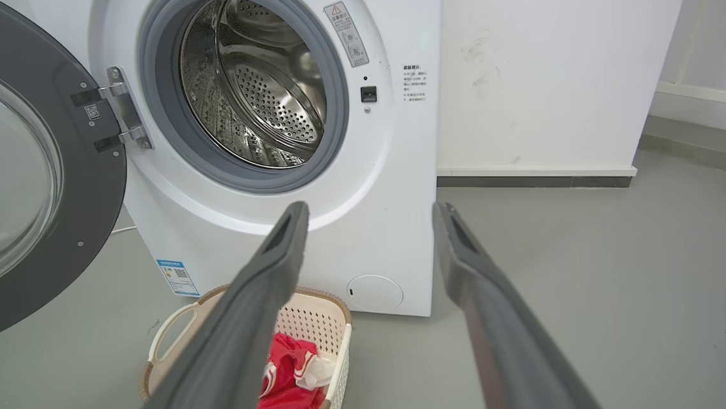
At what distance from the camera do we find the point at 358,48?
41.7cm

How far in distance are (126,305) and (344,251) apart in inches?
24.98

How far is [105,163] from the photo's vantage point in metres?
0.499

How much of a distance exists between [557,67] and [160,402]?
1122mm

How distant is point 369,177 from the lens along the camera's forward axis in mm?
517

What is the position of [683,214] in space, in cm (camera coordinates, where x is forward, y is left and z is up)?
(90.5, -96.1, -3.2)

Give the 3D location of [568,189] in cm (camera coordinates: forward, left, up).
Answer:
(107.5, -70.7, 5.3)

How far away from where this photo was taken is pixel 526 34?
0.862m

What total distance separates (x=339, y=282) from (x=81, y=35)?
1.956ft

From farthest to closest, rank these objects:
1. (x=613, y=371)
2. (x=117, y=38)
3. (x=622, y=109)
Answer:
(x=622, y=109), (x=613, y=371), (x=117, y=38)

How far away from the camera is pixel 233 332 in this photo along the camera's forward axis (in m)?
0.068

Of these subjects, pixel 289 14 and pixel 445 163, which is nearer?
pixel 289 14

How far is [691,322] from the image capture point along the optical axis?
62.2 cm

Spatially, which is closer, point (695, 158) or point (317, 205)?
point (317, 205)

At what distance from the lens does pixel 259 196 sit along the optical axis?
0.582m

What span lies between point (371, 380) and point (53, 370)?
0.687 metres

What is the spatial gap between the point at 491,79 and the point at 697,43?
1.015 meters

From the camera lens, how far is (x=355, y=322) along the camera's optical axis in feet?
2.316

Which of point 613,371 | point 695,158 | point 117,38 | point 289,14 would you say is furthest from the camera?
point 695,158

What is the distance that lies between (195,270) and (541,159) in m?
1.065

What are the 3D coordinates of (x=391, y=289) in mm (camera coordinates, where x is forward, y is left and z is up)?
(634, -56, -169)

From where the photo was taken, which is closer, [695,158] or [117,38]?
[117,38]

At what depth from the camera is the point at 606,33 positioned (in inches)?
32.86
